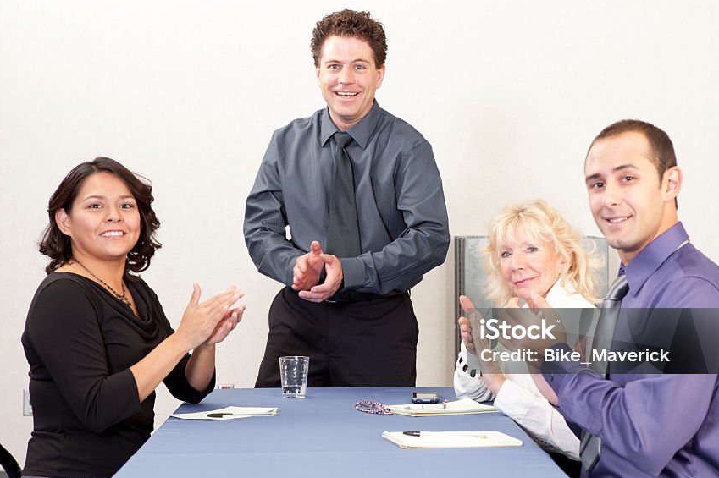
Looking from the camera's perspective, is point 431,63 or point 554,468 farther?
point 431,63

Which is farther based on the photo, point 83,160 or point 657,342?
point 83,160

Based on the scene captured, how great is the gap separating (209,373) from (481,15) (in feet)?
7.90

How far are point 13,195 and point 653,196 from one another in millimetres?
3127

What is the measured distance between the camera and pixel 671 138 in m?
4.03

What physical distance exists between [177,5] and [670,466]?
10.4 ft

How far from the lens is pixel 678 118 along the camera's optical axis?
13.3 feet

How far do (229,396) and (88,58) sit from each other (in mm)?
2230

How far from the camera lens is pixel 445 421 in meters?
1.91

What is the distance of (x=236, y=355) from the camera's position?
4083 mm

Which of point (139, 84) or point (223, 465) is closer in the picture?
point (223, 465)

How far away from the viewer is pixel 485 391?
7.17 feet

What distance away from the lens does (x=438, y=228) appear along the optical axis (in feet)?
9.86

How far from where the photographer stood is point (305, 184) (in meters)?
3.07

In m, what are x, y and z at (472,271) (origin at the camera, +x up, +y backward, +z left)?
(-0.14, -3.82, -0.48)

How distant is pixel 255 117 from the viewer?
4.05m

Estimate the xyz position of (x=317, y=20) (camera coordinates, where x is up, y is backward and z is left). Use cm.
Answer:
(98, -406, 19)

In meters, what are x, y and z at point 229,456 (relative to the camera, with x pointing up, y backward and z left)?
(-0.37, -1.53, 0.22)

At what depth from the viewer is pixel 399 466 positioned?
1434 mm

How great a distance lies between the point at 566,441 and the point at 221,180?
251 cm

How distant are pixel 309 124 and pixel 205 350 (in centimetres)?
111
